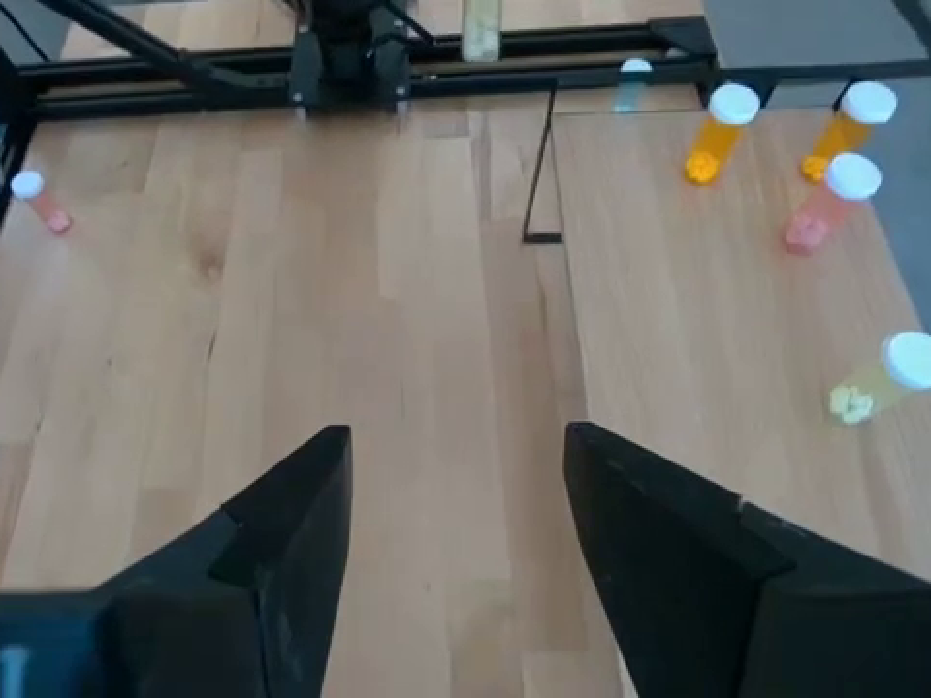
**how far do I still have to push forward to be even with the white cap at pixel (916, 355)**
about 16.2 centimetres

**What translation of the gripper, in its own frame, lands the fingertips on the orange-bodied bottle at pixel (734, 105)?**
right by 17.8 centimetres, up by 5.9 centimetres and forward by 28.4 centimetres

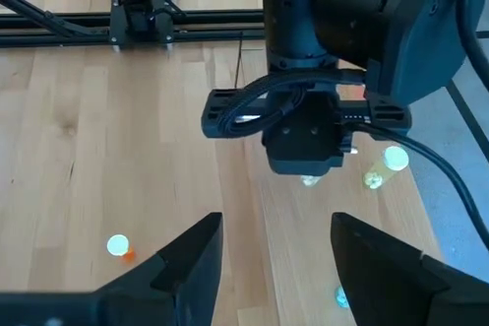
**how far do I still have to push forward to be even with the white cap at pixel (396, 156)**
about 22.5 centimetres

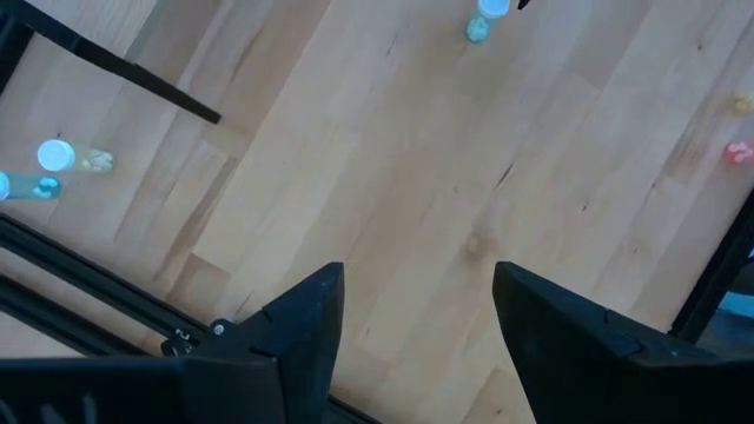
**how far do I still have to push forward to be even with the white cap at pixel (55, 153)**
about 22.1 centimetres

